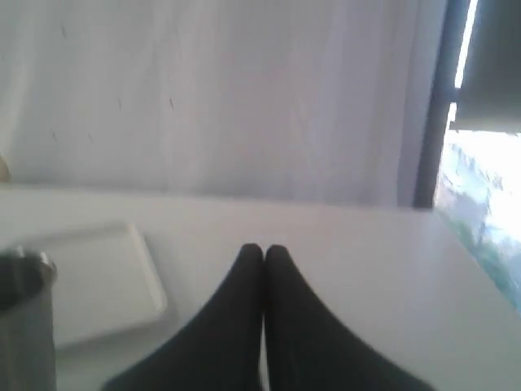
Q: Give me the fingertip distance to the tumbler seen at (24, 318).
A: about 0.238 meters
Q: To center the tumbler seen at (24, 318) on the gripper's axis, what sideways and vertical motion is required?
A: 0.163 meters to the left, then 0.116 meters down
